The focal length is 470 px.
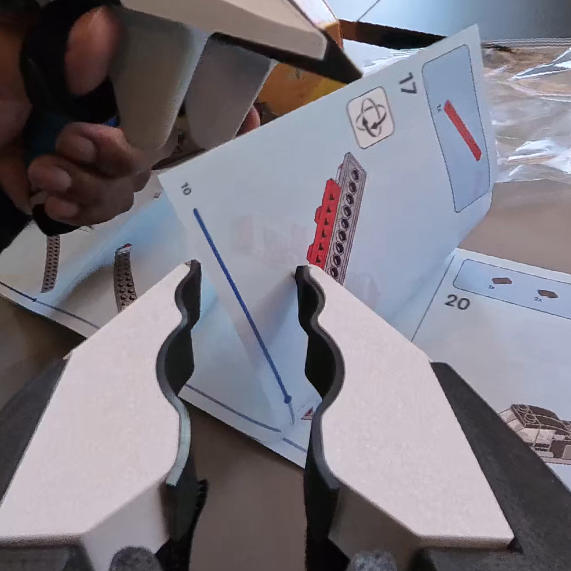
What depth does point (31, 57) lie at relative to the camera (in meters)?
0.161

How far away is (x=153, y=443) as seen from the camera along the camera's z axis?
74 millimetres

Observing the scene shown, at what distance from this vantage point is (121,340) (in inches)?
3.77

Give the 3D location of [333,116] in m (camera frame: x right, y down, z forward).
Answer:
(0.013, -0.052, 0.148)

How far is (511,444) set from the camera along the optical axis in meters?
0.080

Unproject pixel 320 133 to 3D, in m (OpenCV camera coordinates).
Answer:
(0.009, -0.046, 0.146)

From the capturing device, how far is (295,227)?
144mm

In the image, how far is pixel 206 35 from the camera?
0.486ft

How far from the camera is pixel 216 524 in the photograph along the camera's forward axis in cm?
18.6

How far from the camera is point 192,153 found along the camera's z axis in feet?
1.052

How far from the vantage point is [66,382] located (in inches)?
3.30
